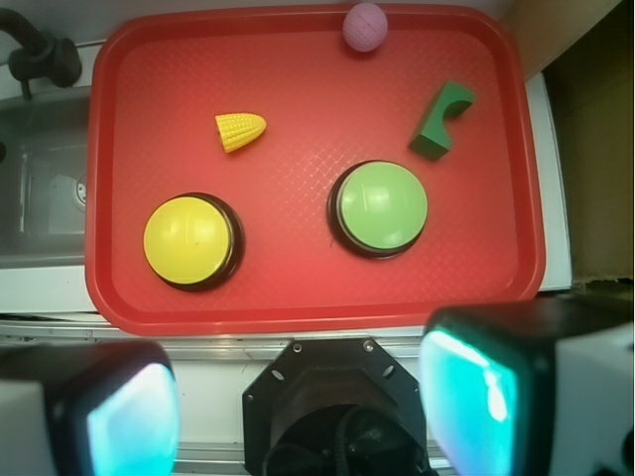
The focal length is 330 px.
distance camera the yellow button @ (190, 241)
[A] 7.4 inches
[B] 10.5 inches
[C] 5.3 inches
=> B
distance camera the pink ball @ (364, 26)
[A] 22.4 inches
[B] 11.4 inches
[C] 16.0 inches
=> B
distance camera the spot at pixel (67, 179)
[A] 12.5 inches
[B] 22.1 inches
=> A
distance camera the green button @ (379, 208)
[A] 2.3 inches
[B] 5.1 inches
[C] 11.0 inches
[D] 1.1 inches
=> C
distance camera the red tray @ (110, 288)
[A] 11.8 inches
[B] 23.9 inches
[C] 99.0 inches
[D] 48.7 inches
=> A
distance camera the spot at pixel (215, 102)
[A] 12.5 inches
[B] 8.7 inches
=> A
